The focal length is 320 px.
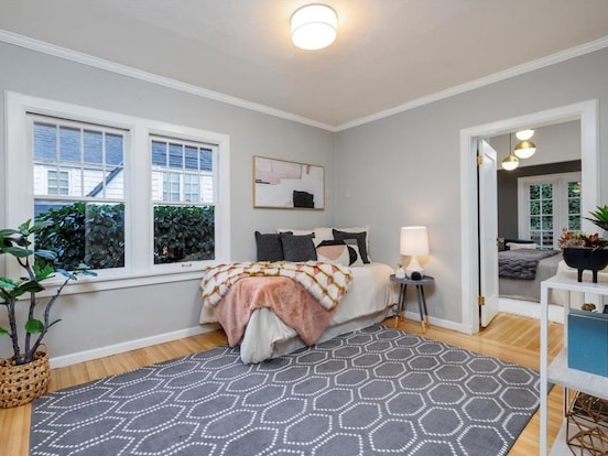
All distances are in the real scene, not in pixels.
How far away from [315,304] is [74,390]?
188 cm

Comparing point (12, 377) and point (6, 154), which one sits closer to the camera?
point (12, 377)

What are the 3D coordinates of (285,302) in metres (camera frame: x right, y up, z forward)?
(-0.16, -0.61, 2.63)

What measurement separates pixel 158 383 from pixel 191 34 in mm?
2522

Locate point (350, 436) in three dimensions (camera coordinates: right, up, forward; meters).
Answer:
(0.24, -1.09, 1.70)

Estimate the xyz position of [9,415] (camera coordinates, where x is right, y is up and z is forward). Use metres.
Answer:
(-1.76, -1.12, 1.83)

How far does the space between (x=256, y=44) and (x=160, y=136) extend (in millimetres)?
1308

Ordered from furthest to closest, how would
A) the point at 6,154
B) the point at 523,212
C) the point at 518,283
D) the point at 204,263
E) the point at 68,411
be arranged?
1. the point at 523,212
2. the point at 518,283
3. the point at 204,263
4. the point at 6,154
5. the point at 68,411

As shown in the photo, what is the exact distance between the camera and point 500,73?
10.1 ft

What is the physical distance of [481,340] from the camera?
3.20 metres

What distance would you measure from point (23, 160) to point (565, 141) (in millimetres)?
7600

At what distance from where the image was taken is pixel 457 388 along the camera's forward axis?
2.24 metres

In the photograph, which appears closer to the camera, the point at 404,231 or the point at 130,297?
the point at 130,297

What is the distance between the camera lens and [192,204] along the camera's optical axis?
330 cm

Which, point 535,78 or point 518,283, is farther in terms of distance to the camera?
point 518,283

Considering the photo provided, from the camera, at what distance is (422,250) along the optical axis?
3475 millimetres

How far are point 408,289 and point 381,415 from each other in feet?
7.32

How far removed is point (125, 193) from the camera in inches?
114

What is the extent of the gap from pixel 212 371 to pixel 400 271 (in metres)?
2.21

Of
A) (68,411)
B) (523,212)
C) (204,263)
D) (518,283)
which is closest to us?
(68,411)

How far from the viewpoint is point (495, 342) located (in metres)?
3.17

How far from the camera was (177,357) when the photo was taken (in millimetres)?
2693

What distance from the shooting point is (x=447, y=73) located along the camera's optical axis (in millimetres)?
3068
